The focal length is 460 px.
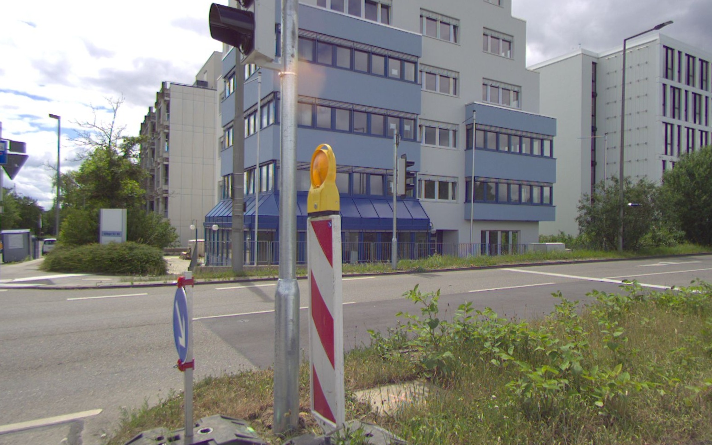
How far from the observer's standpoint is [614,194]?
21526mm

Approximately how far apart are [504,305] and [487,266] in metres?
7.04

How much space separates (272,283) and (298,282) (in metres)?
0.63

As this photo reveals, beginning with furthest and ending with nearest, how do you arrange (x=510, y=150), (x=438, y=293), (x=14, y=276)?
(x=510, y=150)
(x=14, y=276)
(x=438, y=293)

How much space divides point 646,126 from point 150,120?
195 feet

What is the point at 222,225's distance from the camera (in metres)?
29.8

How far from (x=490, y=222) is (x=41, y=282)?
1173 inches

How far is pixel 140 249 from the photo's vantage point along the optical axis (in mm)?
15562

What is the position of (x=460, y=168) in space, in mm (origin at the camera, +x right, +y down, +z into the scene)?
(7577, -3776, 33276)

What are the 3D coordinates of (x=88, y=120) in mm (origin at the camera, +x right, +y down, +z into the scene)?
(-11009, -4019, 18324)

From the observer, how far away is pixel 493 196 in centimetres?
3401

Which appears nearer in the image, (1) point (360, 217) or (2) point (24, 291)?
(2) point (24, 291)

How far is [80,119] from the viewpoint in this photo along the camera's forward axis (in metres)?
18.1

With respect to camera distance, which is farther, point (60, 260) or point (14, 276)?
point (60, 260)

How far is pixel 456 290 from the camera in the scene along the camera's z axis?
32.2ft

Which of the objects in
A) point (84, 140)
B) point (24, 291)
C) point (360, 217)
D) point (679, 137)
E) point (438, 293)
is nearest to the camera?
point (438, 293)

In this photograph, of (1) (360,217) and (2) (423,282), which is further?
(1) (360,217)

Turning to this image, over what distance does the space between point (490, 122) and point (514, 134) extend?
24.4 ft

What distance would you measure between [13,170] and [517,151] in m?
31.6

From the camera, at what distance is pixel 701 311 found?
5.92 metres

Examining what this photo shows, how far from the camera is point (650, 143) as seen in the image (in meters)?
44.3

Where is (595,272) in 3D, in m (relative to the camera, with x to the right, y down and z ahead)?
(6.91, 1.39, 13.40)

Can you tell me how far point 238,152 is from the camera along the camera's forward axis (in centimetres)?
1315
